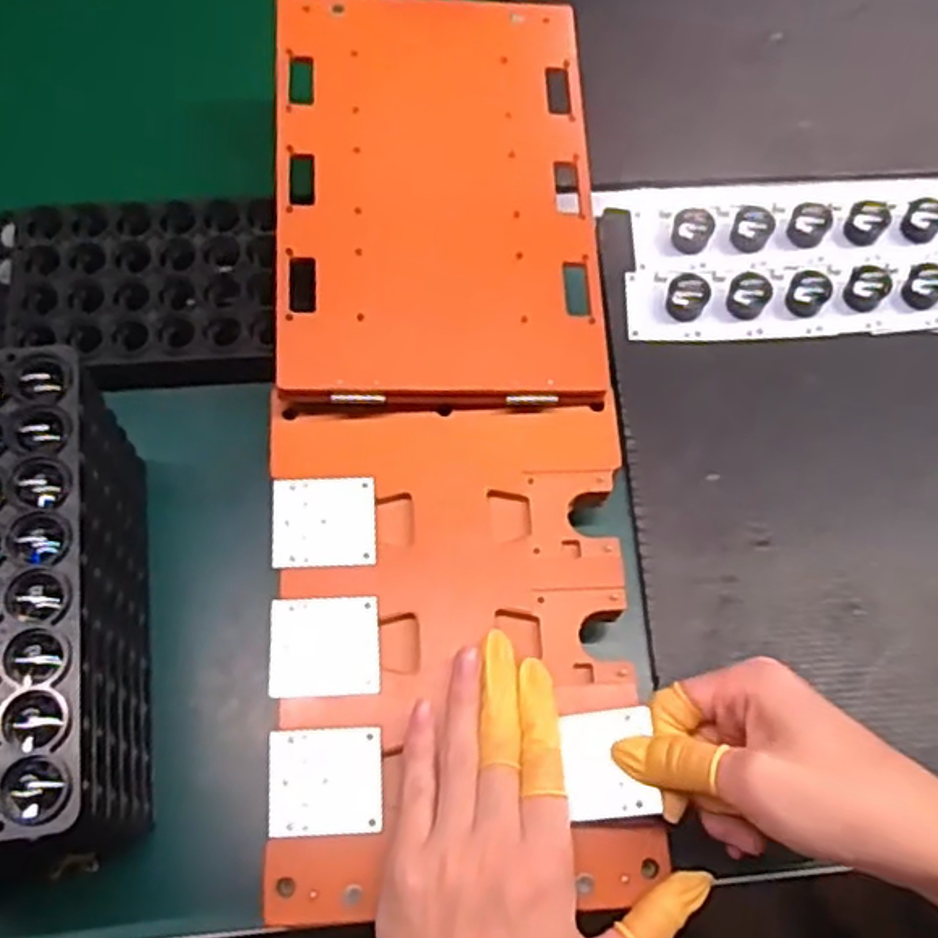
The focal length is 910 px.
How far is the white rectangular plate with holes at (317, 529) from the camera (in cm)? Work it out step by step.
Edge pixels: (271, 523), (376, 523)
Actual span ≈ 4.9 cm
Span in the image = 376 - 271 = 105 px
Depth = focal length * actual span / span in the image = 910 * 4.9 / 105 = 42.5 cm
